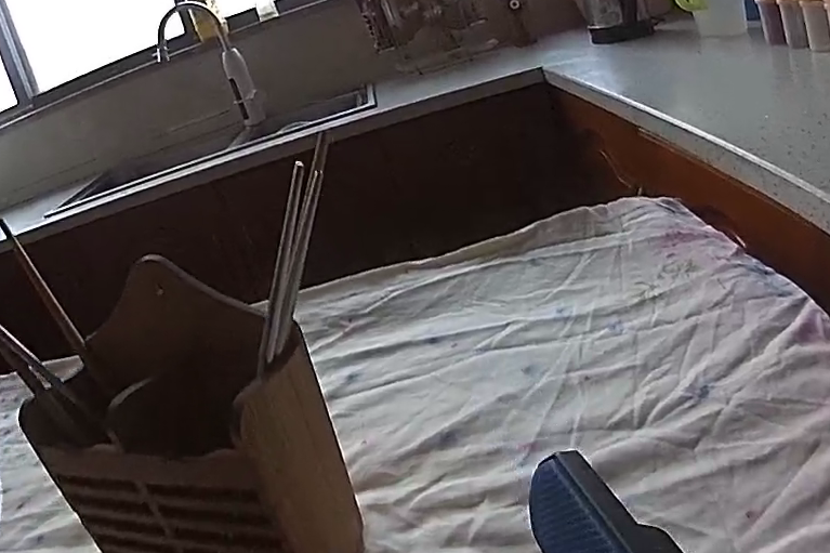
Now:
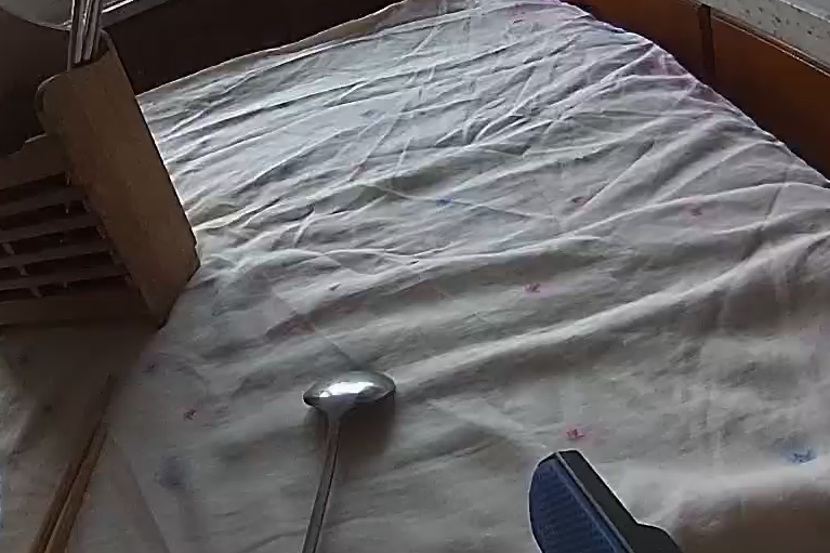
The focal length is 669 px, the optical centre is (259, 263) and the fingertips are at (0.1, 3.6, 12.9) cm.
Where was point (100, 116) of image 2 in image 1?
[293, 432]
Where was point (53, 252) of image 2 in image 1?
[221, 547]
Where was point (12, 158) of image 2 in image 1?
[190, 463]
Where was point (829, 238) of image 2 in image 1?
out of view
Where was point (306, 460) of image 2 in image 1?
out of view
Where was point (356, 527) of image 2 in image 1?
out of view
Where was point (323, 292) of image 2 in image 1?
out of view
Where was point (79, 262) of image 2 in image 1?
out of view
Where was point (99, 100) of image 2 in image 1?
[292, 413]
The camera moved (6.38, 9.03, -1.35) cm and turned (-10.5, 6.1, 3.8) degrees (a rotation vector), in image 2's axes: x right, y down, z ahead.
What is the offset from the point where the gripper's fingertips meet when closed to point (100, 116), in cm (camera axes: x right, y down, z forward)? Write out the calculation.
Same point in image 1: (293, 432)
Lens distortion: small
With the camera's turn undone = (293, 432) rotated by (10.5, -6.1, -3.8) degrees = (228, 306)
Parallax in y = 306 - 116 = 190 px
Pixels from centre = 306 - 263 = 43 px
Depth = (focal length * move down - pixels from centre * move ahead) / parallax = (669 * 9.03 - 43 * (-1.35)) / 190 = (6041.07 - (-58.05)) / 190 = 6099.12 / 190 = 32.1 cm
Right of the camera ~ -7.9 cm
Down from the camera ~ -7.3 cm
Offset = (right, down, depth) - fingertips = (-7.9, -7.3, 32.1) - (0.1, 3.6, 12.9) = (-8.0, -10.9, 19.2) cm
Is that point where the fingertips would close? no
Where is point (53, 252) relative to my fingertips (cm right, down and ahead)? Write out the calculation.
Same point in image 1: (221, 547)
Lens distortion: too large to triangulate
Estimated depth ~ 34.1 cm
Right of the camera ~ -10.9 cm
Down from the camera ~ -0.6 cm
Offset = (right, down, depth) - fingertips = (-10.9, -0.6, 34.1) - (0.1, 3.6, 12.9) = (-11.0, -4.2, 21.2) cm
Is that point where the fingertips would close? no
